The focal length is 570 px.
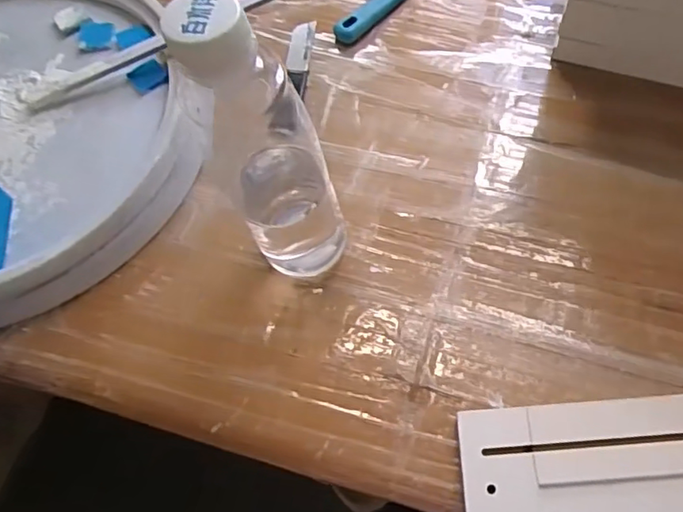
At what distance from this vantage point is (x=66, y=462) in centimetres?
120.8

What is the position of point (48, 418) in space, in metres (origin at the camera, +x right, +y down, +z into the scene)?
(-0.543, 0.308, 1.175)

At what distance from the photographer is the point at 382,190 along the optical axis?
0.40m

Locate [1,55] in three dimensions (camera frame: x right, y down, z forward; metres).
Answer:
(-0.252, -0.152, 0.473)

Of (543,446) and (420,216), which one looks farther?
(420,216)

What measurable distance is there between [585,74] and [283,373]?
315 millimetres

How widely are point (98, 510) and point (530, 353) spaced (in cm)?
117.8

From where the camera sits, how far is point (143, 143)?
43.4 centimetres

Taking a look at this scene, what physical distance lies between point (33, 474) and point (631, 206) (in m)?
1.23

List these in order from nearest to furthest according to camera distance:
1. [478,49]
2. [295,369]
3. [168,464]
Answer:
[295,369] < [478,49] < [168,464]

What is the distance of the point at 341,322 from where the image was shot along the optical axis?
0.36m

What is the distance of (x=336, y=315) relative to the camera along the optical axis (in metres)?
0.37

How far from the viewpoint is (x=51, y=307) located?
1.307 feet

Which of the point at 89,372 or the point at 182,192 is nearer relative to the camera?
the point at 89,372

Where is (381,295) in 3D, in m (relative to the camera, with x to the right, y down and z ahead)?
(0.028, 0.025, 0.369)

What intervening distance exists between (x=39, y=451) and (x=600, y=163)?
1.19 metres

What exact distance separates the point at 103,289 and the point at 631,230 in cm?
35.4

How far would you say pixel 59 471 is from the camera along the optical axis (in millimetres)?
1204

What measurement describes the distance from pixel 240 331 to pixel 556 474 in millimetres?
206

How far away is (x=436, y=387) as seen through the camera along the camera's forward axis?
337mm

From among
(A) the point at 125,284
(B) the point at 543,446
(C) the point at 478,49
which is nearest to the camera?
(B) the point at 543,446

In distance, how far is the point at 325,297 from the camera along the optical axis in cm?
37.3
